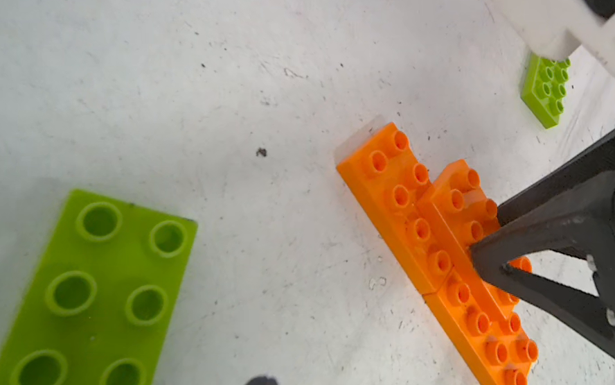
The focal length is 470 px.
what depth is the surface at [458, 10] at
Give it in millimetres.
The camera is 262 mm from the surface at [458, 10].
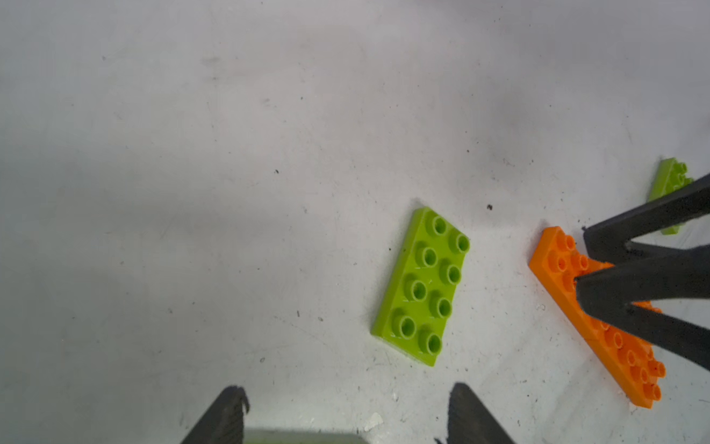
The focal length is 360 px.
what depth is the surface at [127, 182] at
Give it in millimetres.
The camera is 122 mm from the surface at [127, 182].
